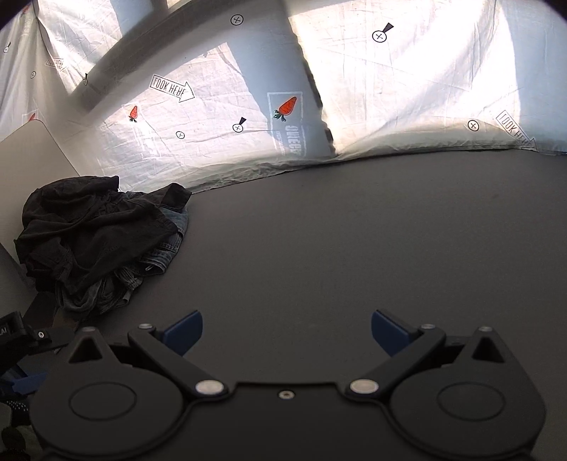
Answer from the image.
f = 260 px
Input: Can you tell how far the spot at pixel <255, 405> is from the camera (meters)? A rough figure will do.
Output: 0.05 meters
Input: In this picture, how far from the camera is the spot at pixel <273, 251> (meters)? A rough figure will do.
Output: 0.45 meters
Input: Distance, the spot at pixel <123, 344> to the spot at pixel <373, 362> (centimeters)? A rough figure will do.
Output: 25 centimeters
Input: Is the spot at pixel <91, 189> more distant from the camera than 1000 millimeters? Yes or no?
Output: No
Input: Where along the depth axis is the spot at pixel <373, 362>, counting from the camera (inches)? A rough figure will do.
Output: 10 inches
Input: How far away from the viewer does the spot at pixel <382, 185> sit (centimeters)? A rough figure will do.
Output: 48 centimeters
